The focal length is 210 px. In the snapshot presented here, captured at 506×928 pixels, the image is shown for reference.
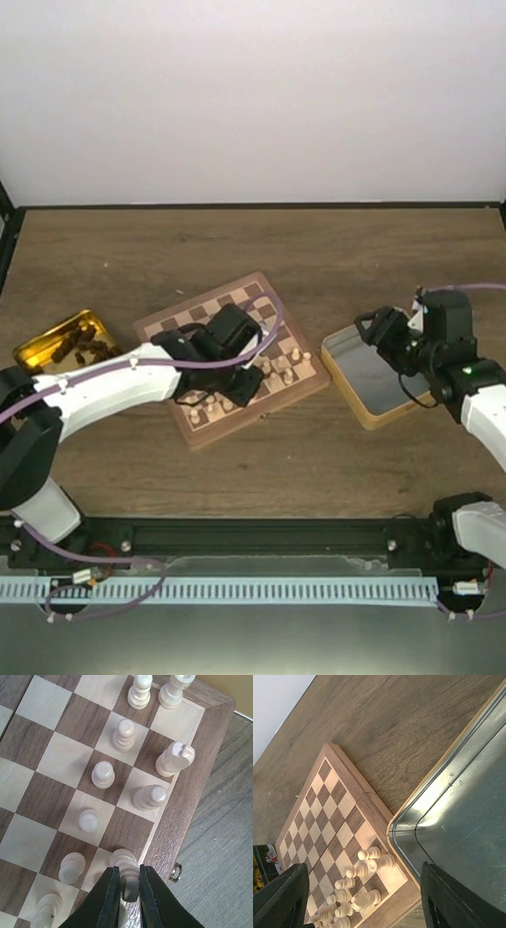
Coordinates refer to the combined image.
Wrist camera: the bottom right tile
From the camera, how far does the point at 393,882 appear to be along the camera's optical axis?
0.794 ft

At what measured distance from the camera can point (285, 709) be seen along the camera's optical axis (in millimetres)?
566

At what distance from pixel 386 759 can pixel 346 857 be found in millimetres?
152

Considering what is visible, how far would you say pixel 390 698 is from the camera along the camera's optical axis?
0.300m

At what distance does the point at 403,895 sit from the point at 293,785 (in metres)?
0.374

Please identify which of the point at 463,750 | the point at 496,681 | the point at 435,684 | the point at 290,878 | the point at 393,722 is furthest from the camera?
the point at 393,722

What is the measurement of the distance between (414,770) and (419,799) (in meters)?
0.069

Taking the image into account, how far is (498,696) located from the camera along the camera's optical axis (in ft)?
0.531

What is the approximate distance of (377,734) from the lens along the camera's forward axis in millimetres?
312

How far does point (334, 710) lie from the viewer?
0.395 m

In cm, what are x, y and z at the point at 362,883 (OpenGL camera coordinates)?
(-2.3, -10.9, -27.5)

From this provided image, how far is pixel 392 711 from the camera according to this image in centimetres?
29.5

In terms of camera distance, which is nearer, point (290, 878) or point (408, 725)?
point (290, 878)

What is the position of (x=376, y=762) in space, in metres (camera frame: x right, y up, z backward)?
(-0.006, 0.057, -0.310)

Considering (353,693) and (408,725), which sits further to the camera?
(353,693)

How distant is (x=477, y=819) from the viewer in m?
0.210

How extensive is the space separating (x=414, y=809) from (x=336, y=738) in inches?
9.38
